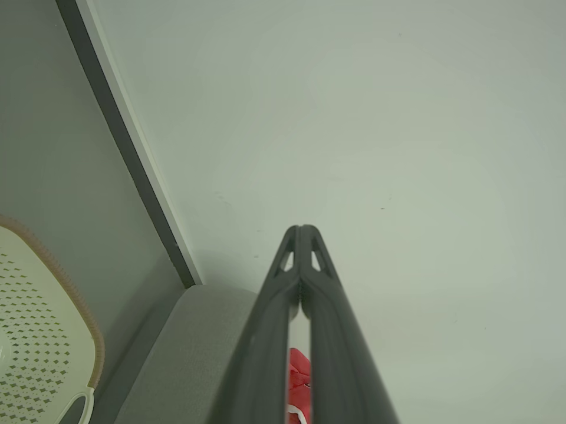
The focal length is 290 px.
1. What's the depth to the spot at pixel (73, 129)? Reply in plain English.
Approximately 57.2 cm.
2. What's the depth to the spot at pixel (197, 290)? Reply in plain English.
Its depth is about 83.7 cm.
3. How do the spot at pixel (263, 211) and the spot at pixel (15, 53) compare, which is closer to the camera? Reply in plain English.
It's the spot at pixel (15, 53).
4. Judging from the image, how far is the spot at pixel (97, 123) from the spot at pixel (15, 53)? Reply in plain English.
My estimate is 18.1 cm.
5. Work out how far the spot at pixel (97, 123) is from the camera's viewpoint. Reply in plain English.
62.9 cm, roughly.
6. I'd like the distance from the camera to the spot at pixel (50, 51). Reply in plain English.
52.6 cm from the camera.
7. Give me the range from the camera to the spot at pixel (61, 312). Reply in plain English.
About 38.0 cm from the camera.
